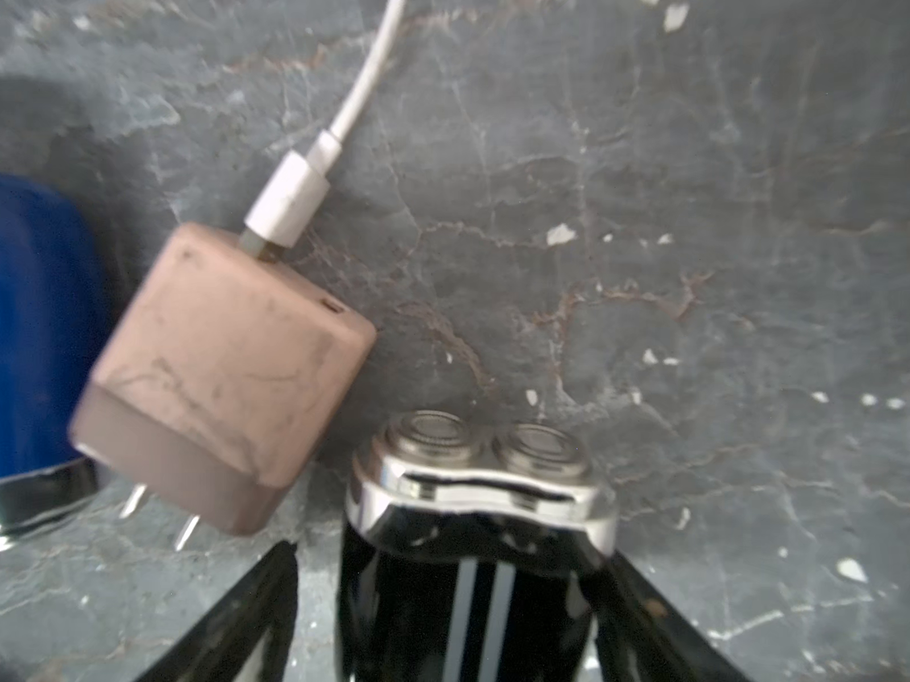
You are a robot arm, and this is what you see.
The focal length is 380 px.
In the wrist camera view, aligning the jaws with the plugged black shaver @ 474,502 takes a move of 0cm right and 3cm up.
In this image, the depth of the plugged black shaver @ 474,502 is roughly 7cm.
